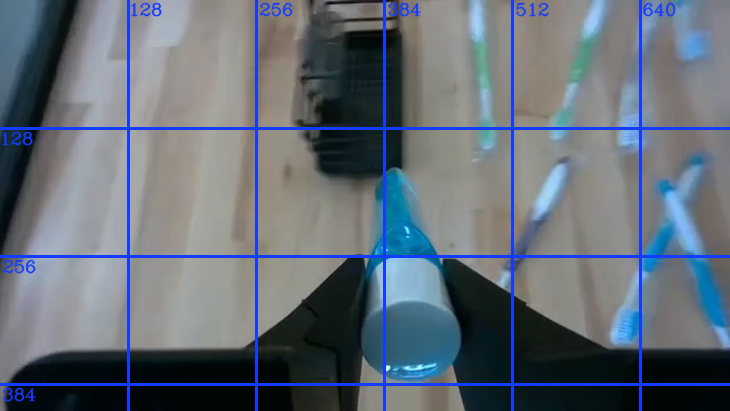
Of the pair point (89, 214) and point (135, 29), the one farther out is point (135, 29).
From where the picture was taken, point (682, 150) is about 33.0 cm away.
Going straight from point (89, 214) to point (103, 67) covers 19.1 cm.
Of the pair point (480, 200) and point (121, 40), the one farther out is point (121, 40).
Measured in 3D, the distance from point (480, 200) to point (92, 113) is 44.8 cm.
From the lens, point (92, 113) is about 42.8 cm away.
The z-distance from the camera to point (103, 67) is 44.7 cm.
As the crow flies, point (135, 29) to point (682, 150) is 61.7 cm.
